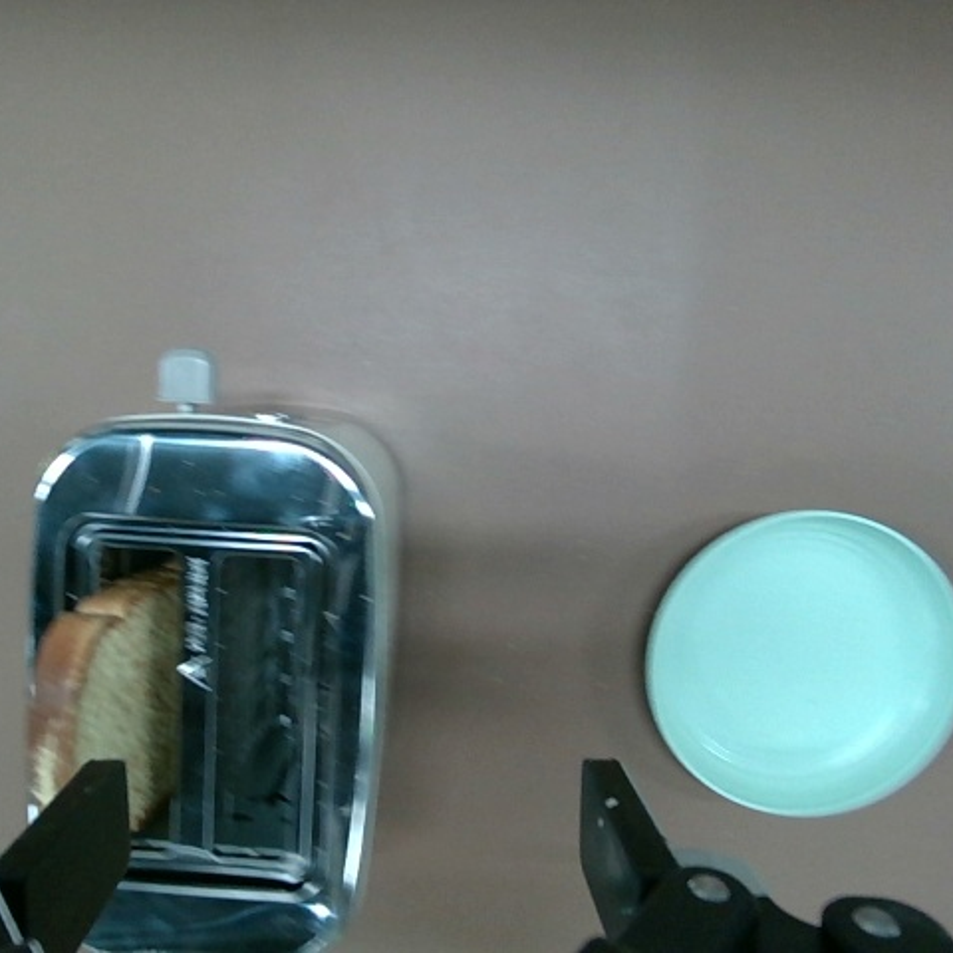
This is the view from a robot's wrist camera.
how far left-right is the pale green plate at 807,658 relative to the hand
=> Something like 27.3 cm to the right.
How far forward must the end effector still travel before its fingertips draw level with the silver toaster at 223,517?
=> 16.1 cm ahead.
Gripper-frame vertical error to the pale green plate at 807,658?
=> Move 8.1 cm down.
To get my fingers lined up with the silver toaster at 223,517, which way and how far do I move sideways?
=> 6.6 cm to the left, more or less.
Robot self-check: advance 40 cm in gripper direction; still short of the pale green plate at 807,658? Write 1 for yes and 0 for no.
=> 0
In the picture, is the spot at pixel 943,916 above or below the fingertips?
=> In the picture, the spot at pixel 943,916 is below the fingertips.
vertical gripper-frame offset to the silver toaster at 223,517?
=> Looks like 3.5 cm up.
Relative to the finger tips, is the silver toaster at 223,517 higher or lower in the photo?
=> The silver toaster at 223,517 is higher in the photo.
